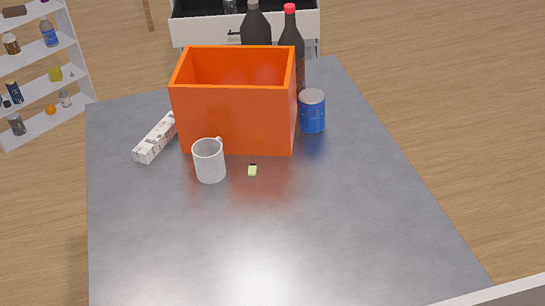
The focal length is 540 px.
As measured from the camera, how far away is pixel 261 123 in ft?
4.541

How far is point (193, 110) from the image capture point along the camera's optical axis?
4.527ft

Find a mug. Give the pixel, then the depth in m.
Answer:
(209, 165), 1.346 m

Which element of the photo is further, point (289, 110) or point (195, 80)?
point (195, 80)

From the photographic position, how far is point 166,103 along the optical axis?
65.50 inches

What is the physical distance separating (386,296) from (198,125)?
2.078 feet

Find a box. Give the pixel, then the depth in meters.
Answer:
[155,140], 1.475 meters

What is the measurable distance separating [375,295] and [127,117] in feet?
2.986

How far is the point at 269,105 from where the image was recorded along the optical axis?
4.401 ft

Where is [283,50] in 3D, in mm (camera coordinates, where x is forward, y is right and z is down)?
(1449, 30, -275)

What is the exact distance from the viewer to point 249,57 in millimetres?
1476

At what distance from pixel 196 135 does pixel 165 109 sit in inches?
9.91

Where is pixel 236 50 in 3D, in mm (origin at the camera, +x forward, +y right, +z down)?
(1465, -99, -278)

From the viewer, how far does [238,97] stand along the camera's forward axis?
52.60 inches

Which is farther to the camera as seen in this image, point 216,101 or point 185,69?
point 185,69

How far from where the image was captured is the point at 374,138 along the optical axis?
1485mm

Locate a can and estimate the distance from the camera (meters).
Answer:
(311, 110), 1.455 meters

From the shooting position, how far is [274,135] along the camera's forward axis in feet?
4.615

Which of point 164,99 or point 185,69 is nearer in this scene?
point 185,69

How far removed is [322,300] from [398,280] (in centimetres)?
16.7
